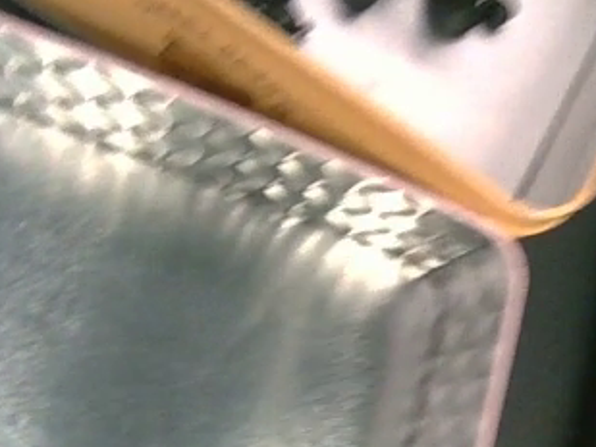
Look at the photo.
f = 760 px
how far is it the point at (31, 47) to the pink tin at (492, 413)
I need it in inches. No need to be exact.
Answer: Roughly 5 inches in a straight line.
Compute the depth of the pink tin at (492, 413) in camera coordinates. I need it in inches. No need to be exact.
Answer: 6 inches or so.
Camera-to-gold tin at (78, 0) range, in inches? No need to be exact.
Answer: It's roughly 8 inches from the lens.
